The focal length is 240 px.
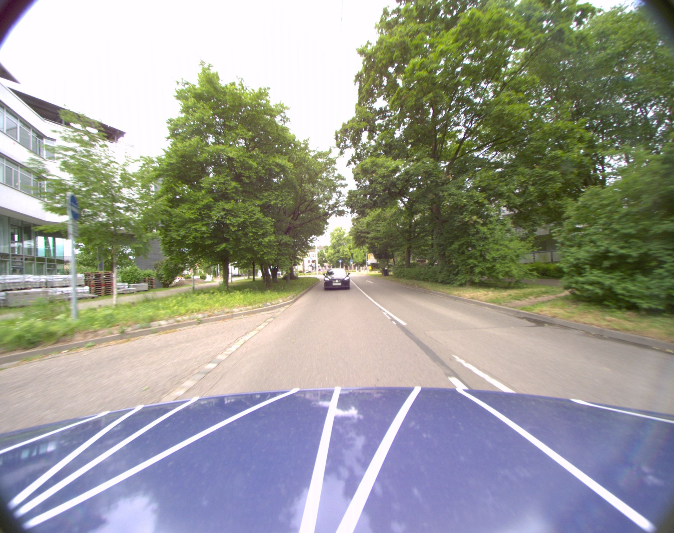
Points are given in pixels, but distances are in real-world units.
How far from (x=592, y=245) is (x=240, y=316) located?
9.81 metres

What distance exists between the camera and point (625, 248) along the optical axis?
5.31 m

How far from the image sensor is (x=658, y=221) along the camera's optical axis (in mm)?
5181

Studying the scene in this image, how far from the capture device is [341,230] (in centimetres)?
7068

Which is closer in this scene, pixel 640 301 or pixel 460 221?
pixel 640 301

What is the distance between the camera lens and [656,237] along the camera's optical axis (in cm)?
476

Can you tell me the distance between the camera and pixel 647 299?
16.0ft

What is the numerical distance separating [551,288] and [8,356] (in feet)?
64.1

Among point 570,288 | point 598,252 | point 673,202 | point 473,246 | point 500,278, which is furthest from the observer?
point 473,246

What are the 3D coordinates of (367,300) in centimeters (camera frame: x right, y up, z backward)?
(143, -155, -1156)

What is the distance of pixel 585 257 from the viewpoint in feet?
20.4

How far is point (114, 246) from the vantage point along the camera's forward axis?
7498mm

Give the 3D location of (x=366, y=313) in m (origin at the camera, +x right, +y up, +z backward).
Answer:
(1.02, -1.60, -8.63)

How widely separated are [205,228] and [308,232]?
1275 centimetres

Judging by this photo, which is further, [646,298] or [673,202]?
[646,298]

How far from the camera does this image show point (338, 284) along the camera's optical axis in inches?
665

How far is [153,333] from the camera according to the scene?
18.7ft

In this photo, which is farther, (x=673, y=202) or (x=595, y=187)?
(x=595, y=187)

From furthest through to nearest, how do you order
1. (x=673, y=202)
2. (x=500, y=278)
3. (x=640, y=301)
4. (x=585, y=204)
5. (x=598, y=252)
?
(x=500, y=278) → (x=585, y=204) → (x=598, y=252) → (x=640, y=301) → (x=673, y=202)

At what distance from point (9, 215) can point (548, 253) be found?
150 feet

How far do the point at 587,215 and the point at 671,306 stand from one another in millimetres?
2773

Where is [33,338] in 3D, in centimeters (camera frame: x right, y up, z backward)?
(-547, -124, -425)

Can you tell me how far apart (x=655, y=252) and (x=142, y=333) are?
36.7 ft
